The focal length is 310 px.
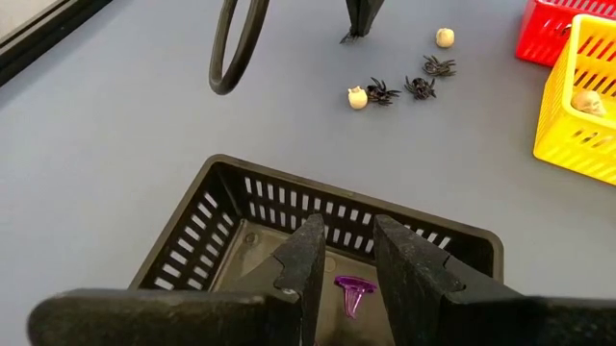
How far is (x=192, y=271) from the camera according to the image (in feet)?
0.548

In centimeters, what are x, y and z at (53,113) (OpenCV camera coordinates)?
(-21.5, -5.2, 25.7)

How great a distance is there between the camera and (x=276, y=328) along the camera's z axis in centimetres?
4.1

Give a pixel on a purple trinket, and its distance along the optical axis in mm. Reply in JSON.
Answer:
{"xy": [351, 294], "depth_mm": 179}

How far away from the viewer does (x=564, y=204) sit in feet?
0.700

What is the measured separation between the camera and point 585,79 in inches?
10.15

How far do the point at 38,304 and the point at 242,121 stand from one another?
17.5cm

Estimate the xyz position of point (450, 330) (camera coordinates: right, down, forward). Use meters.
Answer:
(0.025, 0.027, 0.054)

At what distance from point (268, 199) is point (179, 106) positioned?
0.458ft

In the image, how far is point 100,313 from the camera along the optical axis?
36 millimetres

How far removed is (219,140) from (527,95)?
0.262 meters

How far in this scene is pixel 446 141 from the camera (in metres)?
0.241

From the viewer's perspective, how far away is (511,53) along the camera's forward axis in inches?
11.59

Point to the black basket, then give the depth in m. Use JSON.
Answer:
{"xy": [192, 239], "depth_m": 0.162}

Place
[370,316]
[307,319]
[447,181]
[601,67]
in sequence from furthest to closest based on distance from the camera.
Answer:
1. [601,67]
2. [447,181]
3. [370,316]
4. [307,319]

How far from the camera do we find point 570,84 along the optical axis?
0.660ft

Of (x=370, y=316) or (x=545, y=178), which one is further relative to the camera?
(x=545, y=178)

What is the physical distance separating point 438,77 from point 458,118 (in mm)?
49

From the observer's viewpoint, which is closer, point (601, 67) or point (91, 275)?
point (91, 275)
